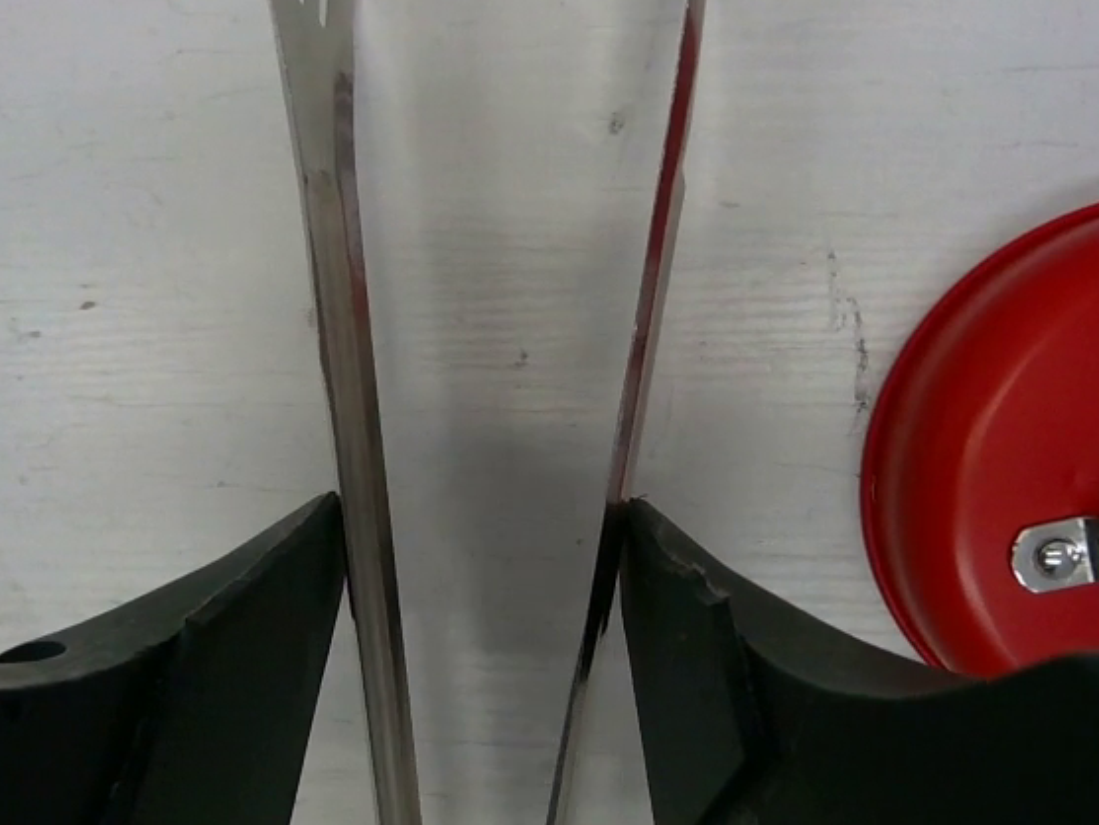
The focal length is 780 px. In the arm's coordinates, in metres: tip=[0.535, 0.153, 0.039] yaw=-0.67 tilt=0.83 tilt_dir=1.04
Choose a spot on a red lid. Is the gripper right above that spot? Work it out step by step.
Red lid: pixel (1007, 429)
Going straight down, the gripper lands at: (497, 503)
Error right in the picture ≈ 0.093 m
Error up in the picture ≈ 0.018 m
Picture right, in the arm's axes = (cos(yaw), sin(yaw)) = (cos(-0.67), sin(-0.67)) = (0.784, -0.621)
Picture up, in the arm's axes = (-sin(yaw), cos(yaw)) = (0.621, 0.784)
Move = error right × picture right + error up × picture up = 0.093 × (0.784, -0.621) + 0.018 × (0.621, 0.784) = (0.084, -0.044) m
Target = tip + move = (0.535, 0.153) + (0.084, -0.044) = (0.619, 0.109) m
Distance to move = √(0.084² + (-0.044)²) = 0.095 m
Lined up (within 0.02 m)? 0.095 ≥ 0.02, so no
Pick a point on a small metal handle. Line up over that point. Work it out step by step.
Small metal handle: pixel (1086, 549)
Going straight down, the gripper lands at: (497, 503)
Error right in the picture ≈ 0.105 m
Error up in the picture ≈ -0.001 m
Picture right, in the arm's axes = (cos(yaw), sin(yaw)) = (cos(-0.67), sin(-0.67)) = (0.784, -0.621)
Picture up, in the arm's axes = (-sin(yaw), cos(yaw)) = (0.621, 0.784)
Move = error right × picture right + error up × picture up = 0.105 × (0.784, -0.621) + (-0.001) × (0.621, 0.784) = (0.082, -0.066) m
Target = tip + move = (0.535, 0.153) + (0.082, -0.066) = (0.617, 0.087) m
Distance to move = √(0.082² + (-0.066)²) = 0.105 m
Lined up already (within 0.02 m)? 0.105 ≥ 0.02, so no
